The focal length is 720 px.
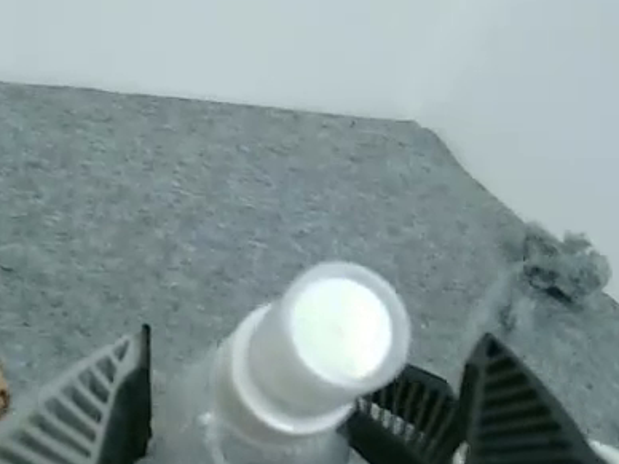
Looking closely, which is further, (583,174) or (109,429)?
(583,174)

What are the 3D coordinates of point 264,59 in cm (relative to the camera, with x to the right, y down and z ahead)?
(-4.4, -16.8, 70.2)

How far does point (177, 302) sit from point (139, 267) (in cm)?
3.5

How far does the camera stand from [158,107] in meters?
0.617

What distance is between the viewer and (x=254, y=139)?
64.3 centimetres

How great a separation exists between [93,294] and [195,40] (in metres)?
0.309

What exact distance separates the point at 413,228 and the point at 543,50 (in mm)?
253

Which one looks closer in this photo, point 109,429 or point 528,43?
point 109,429

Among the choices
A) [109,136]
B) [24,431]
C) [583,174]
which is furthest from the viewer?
[583,174]

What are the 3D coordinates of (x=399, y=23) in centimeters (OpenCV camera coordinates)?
(9.3, -21.8, 76.8)

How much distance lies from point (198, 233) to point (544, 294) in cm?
31.7

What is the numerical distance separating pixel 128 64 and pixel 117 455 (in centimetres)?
57.0

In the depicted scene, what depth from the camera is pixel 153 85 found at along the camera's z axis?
651 mm

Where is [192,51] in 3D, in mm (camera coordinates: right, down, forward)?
(-107, -164, 650)

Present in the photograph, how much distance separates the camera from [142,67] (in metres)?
0.632

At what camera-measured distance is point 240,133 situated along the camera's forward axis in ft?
2.105

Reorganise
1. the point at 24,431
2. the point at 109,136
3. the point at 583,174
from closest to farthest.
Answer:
1. the point at 24,431
2. the point at 109,136
3. the point at 583,174

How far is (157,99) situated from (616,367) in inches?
17.26

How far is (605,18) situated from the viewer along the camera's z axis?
700mm

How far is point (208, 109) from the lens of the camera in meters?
0.649

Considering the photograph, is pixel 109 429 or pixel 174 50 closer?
pixel 109 429

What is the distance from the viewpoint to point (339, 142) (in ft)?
2.334

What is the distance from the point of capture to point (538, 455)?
99 millimetres
